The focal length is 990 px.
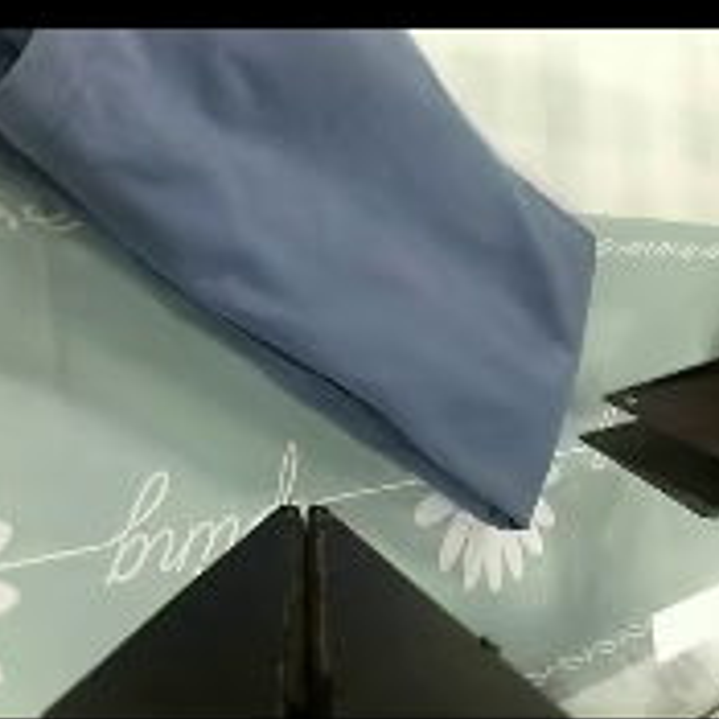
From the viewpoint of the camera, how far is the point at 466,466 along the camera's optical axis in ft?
1.460

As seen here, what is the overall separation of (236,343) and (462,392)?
0.366ft

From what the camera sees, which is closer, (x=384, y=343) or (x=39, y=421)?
(x=39, y=421)

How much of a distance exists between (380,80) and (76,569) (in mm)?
224

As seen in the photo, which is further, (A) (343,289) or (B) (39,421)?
(A) (343,289)

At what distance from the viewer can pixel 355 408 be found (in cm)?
42.5

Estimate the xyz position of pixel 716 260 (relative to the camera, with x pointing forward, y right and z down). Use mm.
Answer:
(682, 242, -67)

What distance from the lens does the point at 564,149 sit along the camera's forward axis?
1.839 feet

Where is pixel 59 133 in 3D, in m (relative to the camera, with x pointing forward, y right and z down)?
(0.315, -0.096, -0.073)

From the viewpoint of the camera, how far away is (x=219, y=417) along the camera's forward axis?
1.227 ft

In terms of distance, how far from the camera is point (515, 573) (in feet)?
1.625

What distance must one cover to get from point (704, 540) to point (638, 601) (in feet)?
0.295

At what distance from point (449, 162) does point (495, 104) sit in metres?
0.100

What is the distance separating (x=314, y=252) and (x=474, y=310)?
9.0 cm

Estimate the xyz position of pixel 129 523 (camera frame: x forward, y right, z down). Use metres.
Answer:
(0.342, -0.081, 0.058)

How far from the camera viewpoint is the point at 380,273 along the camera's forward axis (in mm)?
416

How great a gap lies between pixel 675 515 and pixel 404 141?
324 millimetres

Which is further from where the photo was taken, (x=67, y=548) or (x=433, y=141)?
(x=433, y=141)

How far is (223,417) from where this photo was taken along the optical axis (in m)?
0.375

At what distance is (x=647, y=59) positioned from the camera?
63.6 centimetres

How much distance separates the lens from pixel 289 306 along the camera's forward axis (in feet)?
1.285
